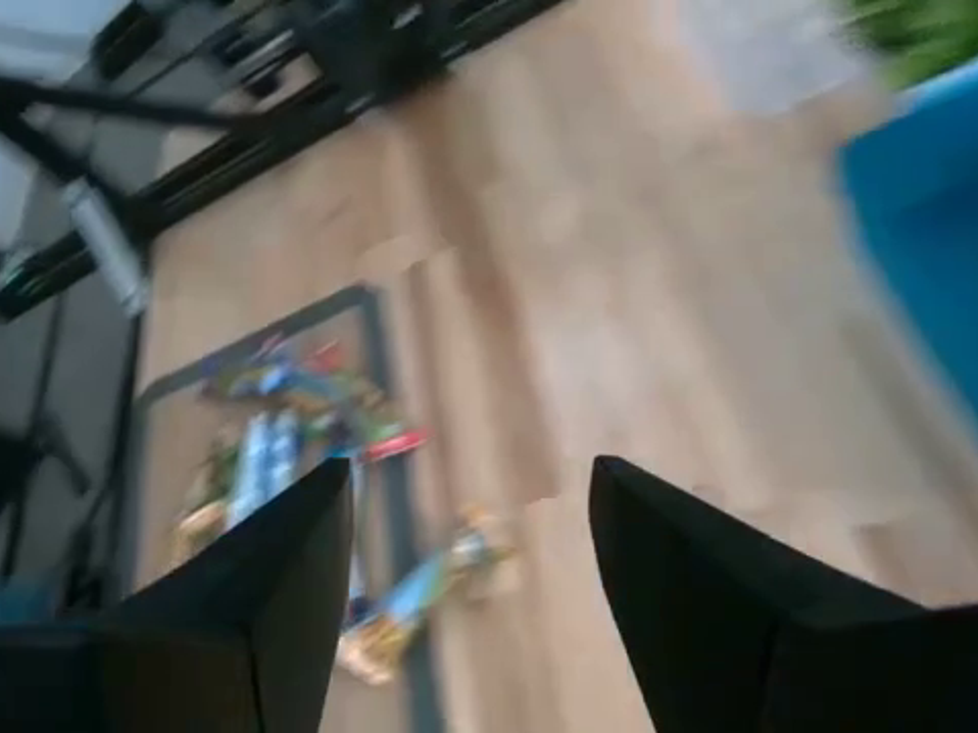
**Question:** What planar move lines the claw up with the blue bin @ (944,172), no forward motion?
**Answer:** 287 millimeters right, 31 millimeters up

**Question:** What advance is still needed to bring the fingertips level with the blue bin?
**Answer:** 285 millimeters

